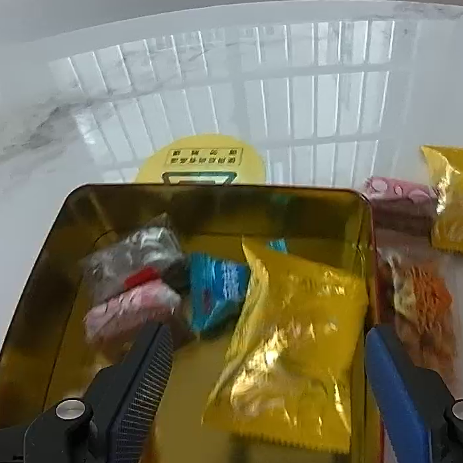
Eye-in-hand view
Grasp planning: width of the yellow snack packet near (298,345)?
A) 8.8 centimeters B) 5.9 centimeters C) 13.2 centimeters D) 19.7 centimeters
B
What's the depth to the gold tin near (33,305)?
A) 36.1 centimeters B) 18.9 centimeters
B
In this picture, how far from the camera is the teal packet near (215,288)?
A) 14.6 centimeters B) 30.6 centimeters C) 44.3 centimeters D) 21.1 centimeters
D
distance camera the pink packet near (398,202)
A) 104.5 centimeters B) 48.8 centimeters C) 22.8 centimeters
C
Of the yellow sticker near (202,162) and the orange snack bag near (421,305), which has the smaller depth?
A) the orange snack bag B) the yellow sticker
A
